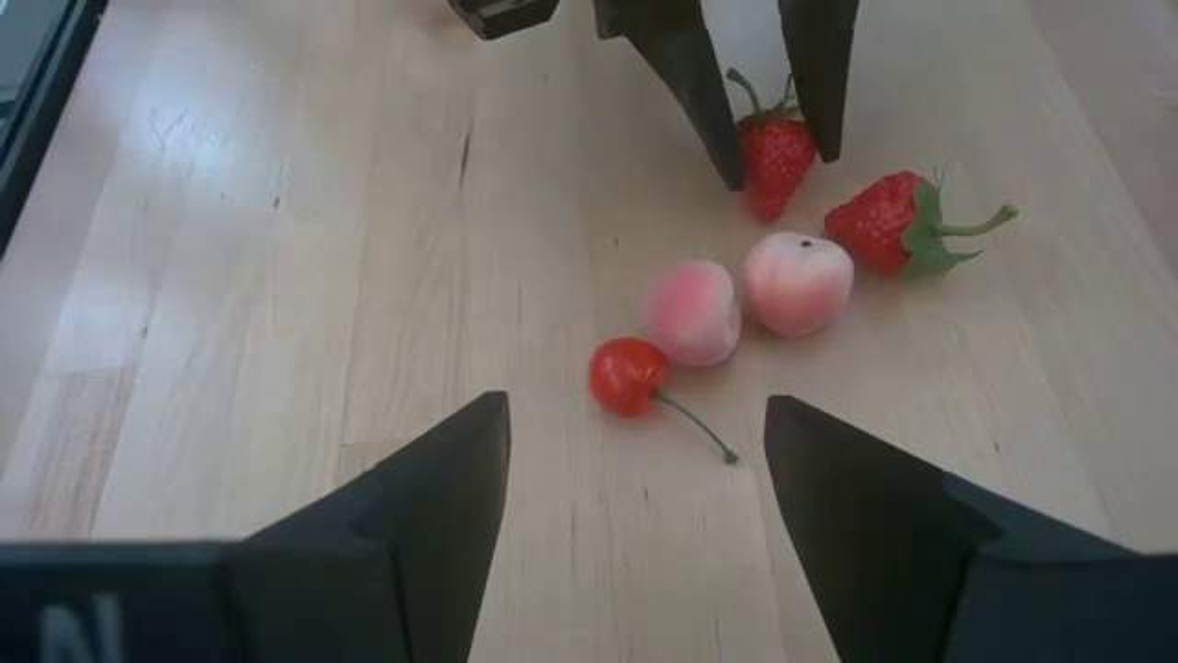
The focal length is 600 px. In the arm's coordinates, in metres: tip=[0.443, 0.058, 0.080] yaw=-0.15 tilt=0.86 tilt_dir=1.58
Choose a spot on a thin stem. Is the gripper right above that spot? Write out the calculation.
Thin stem: at (696, 422)
Where the gripper would land: (673, 515)
Offset right in the image ~ 0.009 m
Offset up in the image ~ 0.027 m
Image right, in the arm's axes = (cos(yaw), sin(yaw)) = (cos(-0.15), sin(-0.15)) = (0.989, -0.149)
Image up, in the arm's axes = (-sin(yaw), cos(yaw)) = (0.149, 0.989)
Move = offset right * image right + offset up * image up = 0.009 * (0.989, -0.149) + 0.027 * (0.149, 0.989) = (0.013, 0.025) m
New position = tip + move = (0.443, 0.058) + (0.013, 0.025) = (0.456, 0.083) m
Distance to move = sqrt(0.013**2 + 0.025**2) = 0.028 m
Lined up (within 0.02 m)? 0.028 >= 0.02, so no
